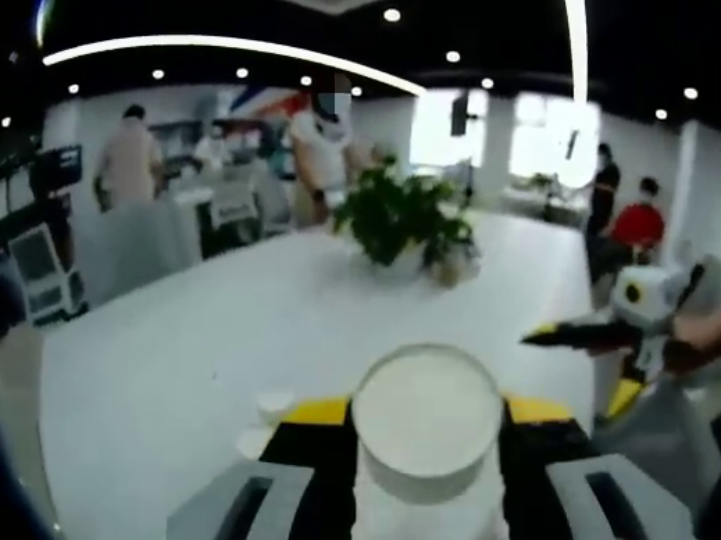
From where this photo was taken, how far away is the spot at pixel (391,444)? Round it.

0.08 m

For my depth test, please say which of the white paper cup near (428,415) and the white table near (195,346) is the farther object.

the white table

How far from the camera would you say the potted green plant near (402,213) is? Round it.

0.72 m

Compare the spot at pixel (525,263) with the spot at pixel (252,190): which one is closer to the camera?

the spot at pixel (525,263)

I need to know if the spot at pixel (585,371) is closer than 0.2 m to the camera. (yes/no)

no

